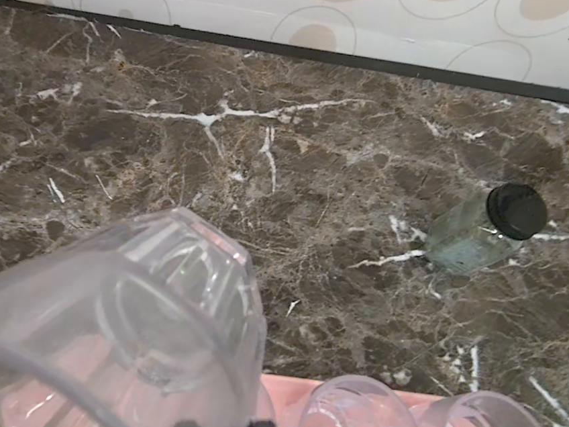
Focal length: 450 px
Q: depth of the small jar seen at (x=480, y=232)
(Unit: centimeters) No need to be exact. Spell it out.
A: thirty-seven centimetres
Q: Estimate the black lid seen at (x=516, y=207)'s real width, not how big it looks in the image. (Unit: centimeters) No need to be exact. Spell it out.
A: four centimetres
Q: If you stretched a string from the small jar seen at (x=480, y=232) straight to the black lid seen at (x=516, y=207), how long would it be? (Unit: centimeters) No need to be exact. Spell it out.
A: three centimetres
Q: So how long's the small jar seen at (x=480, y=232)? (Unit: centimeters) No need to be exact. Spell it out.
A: eleven centimetres
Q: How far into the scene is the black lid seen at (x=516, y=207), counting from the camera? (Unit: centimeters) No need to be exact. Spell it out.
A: thirty-five centimetres
